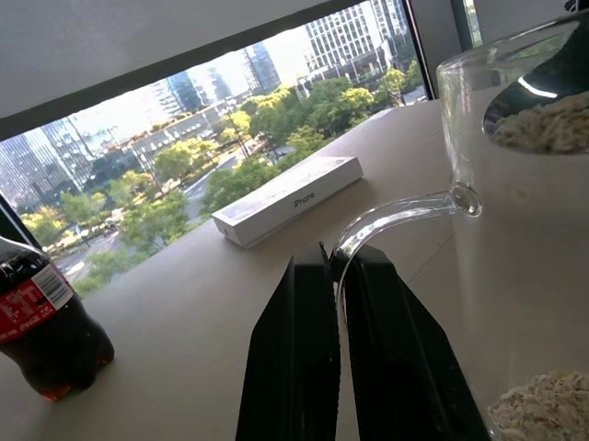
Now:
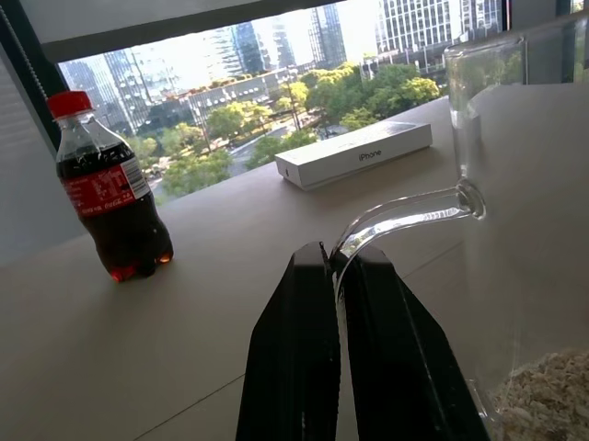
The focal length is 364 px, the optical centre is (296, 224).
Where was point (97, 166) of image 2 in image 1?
[4, 288]
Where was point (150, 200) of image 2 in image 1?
[76, 305]
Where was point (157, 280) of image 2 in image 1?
[99, 387]
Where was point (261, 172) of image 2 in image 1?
[203, 231]
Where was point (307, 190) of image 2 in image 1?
[248, 248]
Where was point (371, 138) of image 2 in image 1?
[302, 181]
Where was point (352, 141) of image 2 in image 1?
[285, 187]
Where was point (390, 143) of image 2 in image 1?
[322, 184]
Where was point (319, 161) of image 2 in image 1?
[255, 215]
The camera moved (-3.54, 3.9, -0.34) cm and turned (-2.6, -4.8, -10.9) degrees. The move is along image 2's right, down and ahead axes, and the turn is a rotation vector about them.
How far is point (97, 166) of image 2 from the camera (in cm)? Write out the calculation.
In image 1: (4, 288)
Lens distortion: too large to triangulate
Depth ≈ 26.8 cm
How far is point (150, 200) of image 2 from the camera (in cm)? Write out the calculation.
In image 1: (76, 305)
Lens distortion: small
Without the rotation = (76, 305) rotated by (2.6, 4.8, 10.9) degrees = (108, 247)
Shift in y = 247 - 200 = 47 px
Pixels from centre = 247 - 224 = 23 px
Depth = (focal length × move down - pixels from centre × move ahead) / shift = (364 × 3.9 - 23 × (-0.34)) / 47 = (1419.6 - (-7.82)) / 47 = 1427.42 / 47 = 30.4 cm
